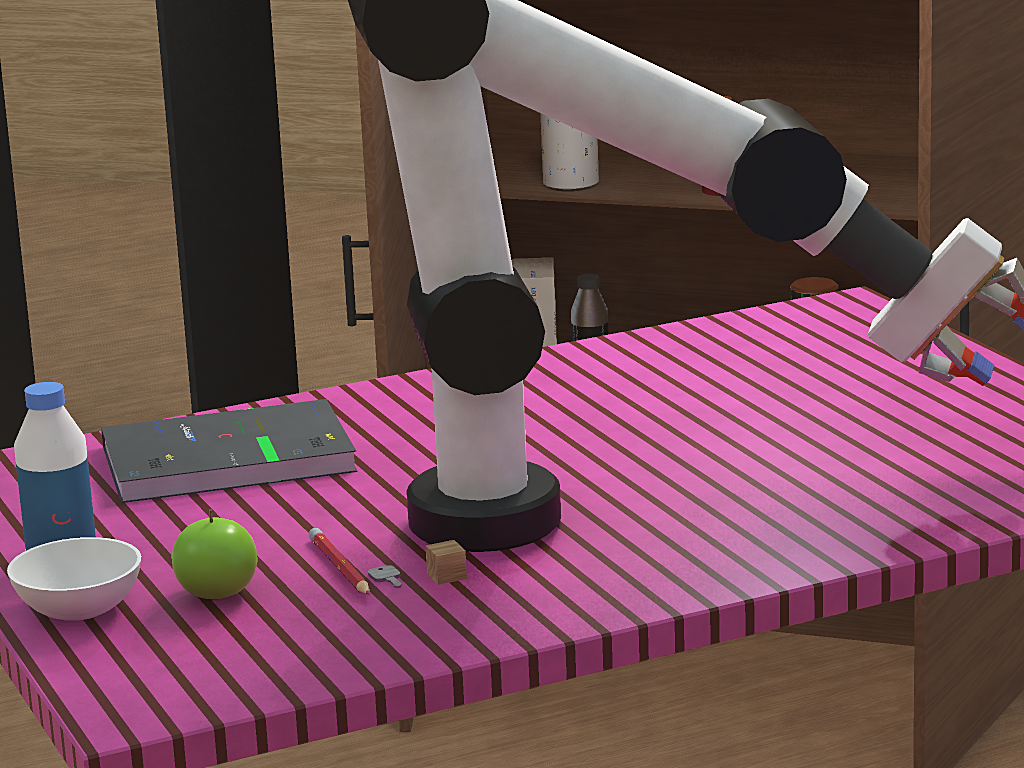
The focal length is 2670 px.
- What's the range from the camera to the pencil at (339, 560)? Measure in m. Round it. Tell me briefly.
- The distance from the camera to the pencil at (339, 560) is 2.1 m.
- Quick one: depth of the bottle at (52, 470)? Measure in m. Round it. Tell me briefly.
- The camera is separated from the bottle at (52, 470) by 2.1 m.
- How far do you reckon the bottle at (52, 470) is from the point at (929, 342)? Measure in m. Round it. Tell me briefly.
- The bottle at (52, 470) and the point at (929, 342) sit about 0.7 m from each other.
